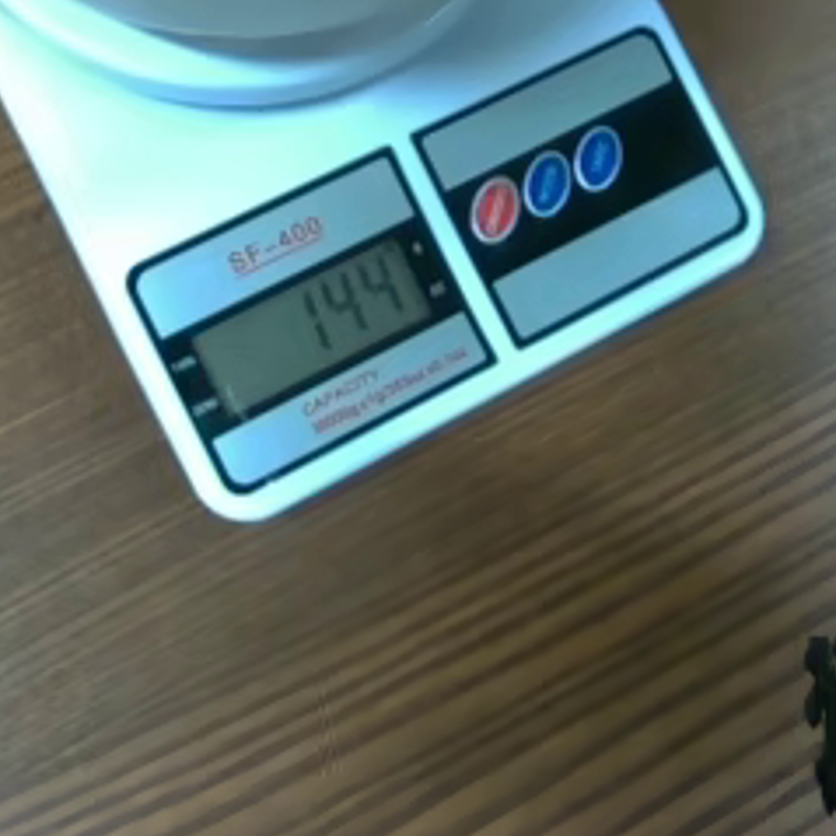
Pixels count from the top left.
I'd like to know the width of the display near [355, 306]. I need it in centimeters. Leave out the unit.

2.0

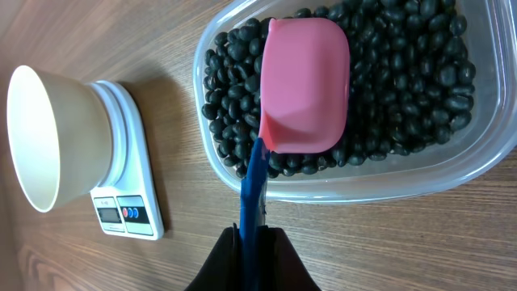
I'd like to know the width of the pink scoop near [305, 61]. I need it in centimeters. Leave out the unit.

4.1

